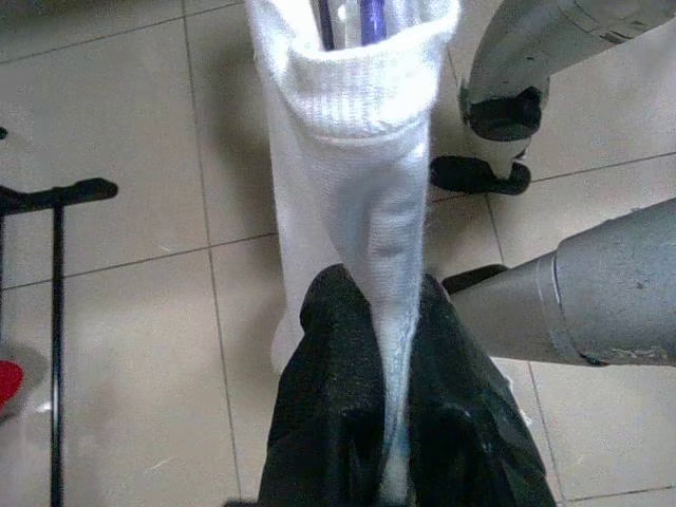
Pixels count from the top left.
### Which sits closer to the camera, the surface at (153, 94) or the surface at (361, 304), in this frame?
(A) the surface at (361, 304)
(B) the surface at (153, 94)
A

### Depth reading at the surface at (117, 355)?
(A) 29.9 cm
(B) 82.3 cm
(C) 49.6 cm
(D) 18.0 cm
B

### Give me the range from the camera to the surface at (174, 29).
(A) 46.8 cm
(B) 90.7 cm
(C) 175.6 cm
B

